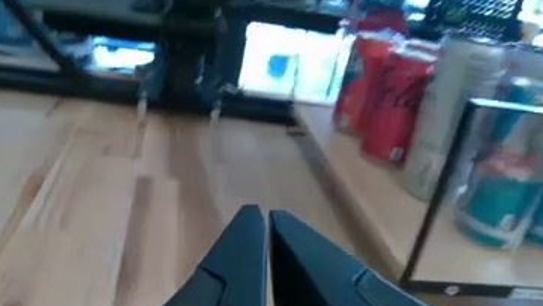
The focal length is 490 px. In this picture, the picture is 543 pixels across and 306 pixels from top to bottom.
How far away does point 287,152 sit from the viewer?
660 millimetres

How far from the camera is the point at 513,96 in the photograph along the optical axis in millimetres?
408

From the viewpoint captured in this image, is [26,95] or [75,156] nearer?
[75,156]

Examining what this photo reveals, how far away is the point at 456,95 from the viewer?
45.5 centimetres

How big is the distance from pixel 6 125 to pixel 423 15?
215.2 centimetres

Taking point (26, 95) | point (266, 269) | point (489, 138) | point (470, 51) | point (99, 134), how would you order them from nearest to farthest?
point (266, 269) < point (489, 138) < point (470, 51) < point (99, 134) < point (26, 95)

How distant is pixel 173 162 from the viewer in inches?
22.10

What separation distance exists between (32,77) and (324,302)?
28.67 inches

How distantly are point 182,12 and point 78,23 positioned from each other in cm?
48.0

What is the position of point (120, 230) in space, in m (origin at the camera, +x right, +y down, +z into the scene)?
(-0.132, 0.067, 0.417)

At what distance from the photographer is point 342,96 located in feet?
2.036

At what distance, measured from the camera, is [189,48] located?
0.696 metres

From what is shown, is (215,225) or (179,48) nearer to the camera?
(215,225)

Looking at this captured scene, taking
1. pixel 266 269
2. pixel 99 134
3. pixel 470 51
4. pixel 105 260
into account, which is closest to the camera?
pixel 266 269

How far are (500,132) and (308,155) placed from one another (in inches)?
11.72

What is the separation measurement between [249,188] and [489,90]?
0.257m

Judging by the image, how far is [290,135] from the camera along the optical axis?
0.726 meters

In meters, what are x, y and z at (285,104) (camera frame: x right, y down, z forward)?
(0.021, -0.079, 0.787)

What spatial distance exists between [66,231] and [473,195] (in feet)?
1.133

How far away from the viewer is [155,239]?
16.39 inches

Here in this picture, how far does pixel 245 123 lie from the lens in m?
0.736

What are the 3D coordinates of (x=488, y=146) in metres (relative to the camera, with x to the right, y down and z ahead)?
(0.176, -0.006, 0.414)

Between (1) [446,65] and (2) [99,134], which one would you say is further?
(2) [99,134]
